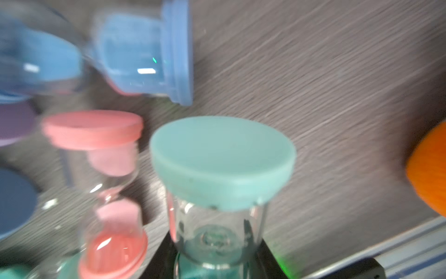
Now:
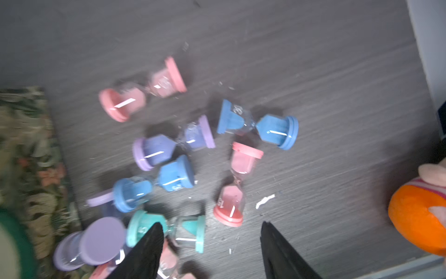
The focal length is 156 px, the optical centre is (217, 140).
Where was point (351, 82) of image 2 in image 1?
out of view
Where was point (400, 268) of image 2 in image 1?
[408, 234]
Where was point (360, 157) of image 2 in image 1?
[366, 79]
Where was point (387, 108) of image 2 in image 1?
out of view
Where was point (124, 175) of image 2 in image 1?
out of view
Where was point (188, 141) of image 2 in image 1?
out of view
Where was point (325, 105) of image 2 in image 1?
out of view
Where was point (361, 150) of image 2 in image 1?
[370, 63]
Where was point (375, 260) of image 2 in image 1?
[374, 234]
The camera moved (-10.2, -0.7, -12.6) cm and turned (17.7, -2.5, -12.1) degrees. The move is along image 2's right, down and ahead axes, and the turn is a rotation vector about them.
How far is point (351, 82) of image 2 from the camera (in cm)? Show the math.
Match in image 1: out of view, so can't triangulate
Estimated depth ≈ 23.1 cm
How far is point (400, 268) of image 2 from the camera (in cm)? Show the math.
Match in image 1: (408, 234)
Lens distortion: small, but non-square pixels can throw off triangulation
Estimated depth ≈ 24.0 cm
